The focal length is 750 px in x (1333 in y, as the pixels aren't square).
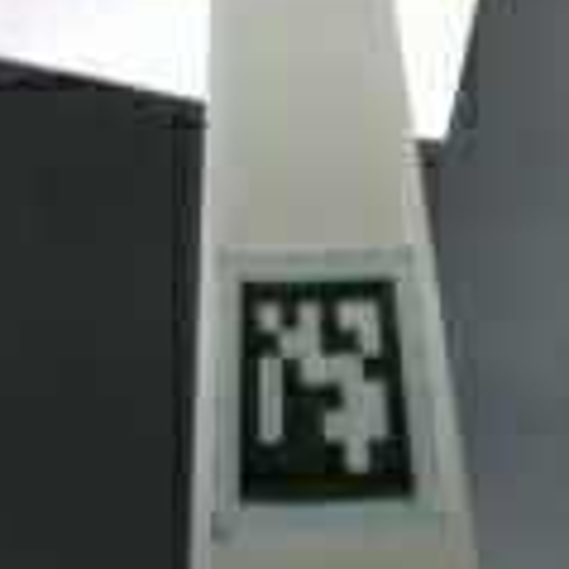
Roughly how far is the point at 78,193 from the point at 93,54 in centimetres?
5.7

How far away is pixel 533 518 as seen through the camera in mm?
319

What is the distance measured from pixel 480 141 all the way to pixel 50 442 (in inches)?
6.98

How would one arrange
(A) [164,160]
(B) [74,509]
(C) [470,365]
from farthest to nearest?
(B) [74,509]
(C) [470,365]
(A) [164,160]

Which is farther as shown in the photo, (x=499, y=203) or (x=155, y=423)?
(x=155, y=423)

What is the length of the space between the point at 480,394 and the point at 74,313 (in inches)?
6.07

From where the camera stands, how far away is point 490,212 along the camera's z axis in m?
0.258

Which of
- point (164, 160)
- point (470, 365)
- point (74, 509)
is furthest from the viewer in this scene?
point (74, 509)

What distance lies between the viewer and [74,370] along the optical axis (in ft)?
0.937

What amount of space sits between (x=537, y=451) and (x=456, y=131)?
0.326ft

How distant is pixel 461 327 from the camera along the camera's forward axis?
278mm

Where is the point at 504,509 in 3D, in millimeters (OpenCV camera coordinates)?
(93, 53, 317)

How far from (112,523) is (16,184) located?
4.06 inches

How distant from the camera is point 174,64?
0.204m

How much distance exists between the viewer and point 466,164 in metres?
0.250

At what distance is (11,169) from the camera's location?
25.0 centimetres

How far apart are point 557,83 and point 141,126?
0.132 meters

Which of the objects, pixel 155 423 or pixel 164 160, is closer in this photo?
pixel 164 160

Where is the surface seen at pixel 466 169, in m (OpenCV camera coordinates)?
(0.060, -0.021, 0.251)

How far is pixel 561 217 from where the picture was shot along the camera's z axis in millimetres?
258

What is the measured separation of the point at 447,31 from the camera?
204mm

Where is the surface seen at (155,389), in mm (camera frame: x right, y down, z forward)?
(-49, 23, 289)
